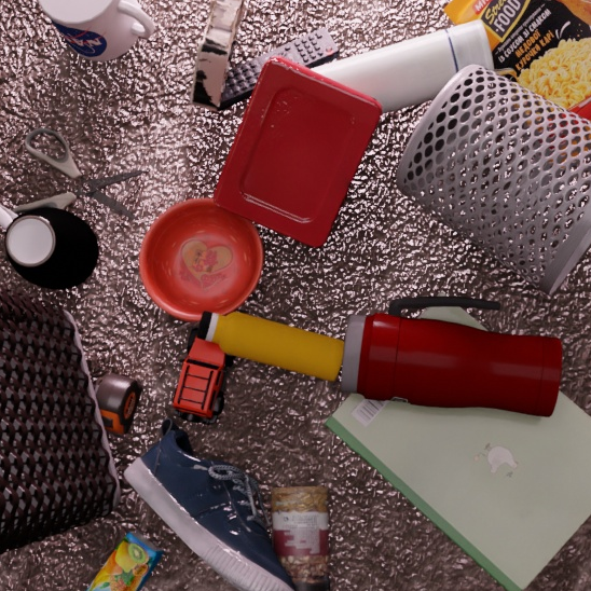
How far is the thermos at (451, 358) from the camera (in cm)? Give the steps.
Edges: (343, 351), (561, 376)
Physical span across the line of sight ≈ 21.0 cm
Apparent span = sqrt((561 - 343)^2 + (376 - 351)^2) = 219 px
Focal length ≈ 990 px
Distance from the camera = focal length * physical span / apparent span = 990 * 21.0 / 219 = 94.9 cm
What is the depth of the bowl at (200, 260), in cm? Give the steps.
Edges: (138, 260), (263, 260)
Physical span across the line of sight ≈ 12.9 cm
Apparent span = 263 - 138 = 125 px
Distance from the camera = focal length * physical span / apparent span = 990 * 12.9 / 125 = 102.2 cm
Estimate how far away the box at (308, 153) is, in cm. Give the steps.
Edges: (330, 78), (265, 227)
Physical span across the line of sight ≈ 15.9 cm
Apparent span = sqrt((330 - 265)^2 + (227 - 78)^2) = 163 px
Distance from the camera = focal length * physical span / apparent span = 990 * 15.9 / 163 = 96.6 cm
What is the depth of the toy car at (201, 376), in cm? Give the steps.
Edges: (212, 341), (191, 421)
Physical span across the line of sight ≈ 8.4 cm
Apparent span = sqrt((212 - 191)^2 + (421 - 341)^2) = 83 px
Distance from the camera = focal length * physical span / apparent span = 990 * 8.4 / 83 = 100.2 cm
